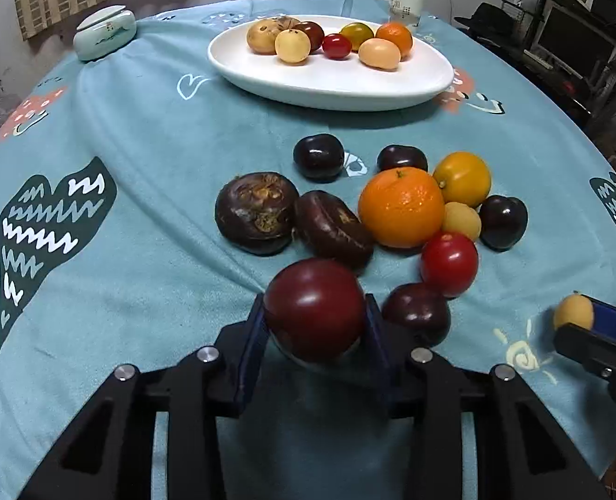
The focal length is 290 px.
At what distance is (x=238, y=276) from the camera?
135 millimetres

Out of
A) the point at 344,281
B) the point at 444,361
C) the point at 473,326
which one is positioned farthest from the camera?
the point at 473,326

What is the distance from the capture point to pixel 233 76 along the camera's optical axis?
187mm

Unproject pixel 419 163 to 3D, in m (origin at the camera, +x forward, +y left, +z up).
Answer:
(0.158, -0.068, 0.052)

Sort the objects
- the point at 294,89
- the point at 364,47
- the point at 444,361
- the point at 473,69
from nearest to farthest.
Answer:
the point at 444,361, the point at 294,89, the point at 364,47, the point at 473,69

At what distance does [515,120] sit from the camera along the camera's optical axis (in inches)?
9.13

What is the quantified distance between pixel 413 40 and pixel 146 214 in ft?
1.16

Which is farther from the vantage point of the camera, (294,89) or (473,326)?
(294,89)

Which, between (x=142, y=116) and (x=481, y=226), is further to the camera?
(x=142, y=116)

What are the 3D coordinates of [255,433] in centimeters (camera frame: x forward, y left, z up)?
(9.9, 2.2, -7.6)

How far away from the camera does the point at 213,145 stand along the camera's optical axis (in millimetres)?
187

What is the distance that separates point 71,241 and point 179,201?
8.4 centimetres

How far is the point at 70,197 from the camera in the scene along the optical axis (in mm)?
159

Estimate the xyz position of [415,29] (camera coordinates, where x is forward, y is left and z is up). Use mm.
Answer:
(363, -188, 383)

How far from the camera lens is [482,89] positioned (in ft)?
0.86

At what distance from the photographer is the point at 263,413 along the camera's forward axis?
0.10 meters

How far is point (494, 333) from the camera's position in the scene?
12.3 centimetres

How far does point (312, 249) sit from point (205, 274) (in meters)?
0.06

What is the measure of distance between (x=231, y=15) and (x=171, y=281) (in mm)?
529

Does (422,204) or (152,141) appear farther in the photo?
(152,141)

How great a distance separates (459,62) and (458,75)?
5.7 centimetres

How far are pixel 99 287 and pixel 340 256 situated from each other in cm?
13.1

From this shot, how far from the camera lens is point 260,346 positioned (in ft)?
0.32
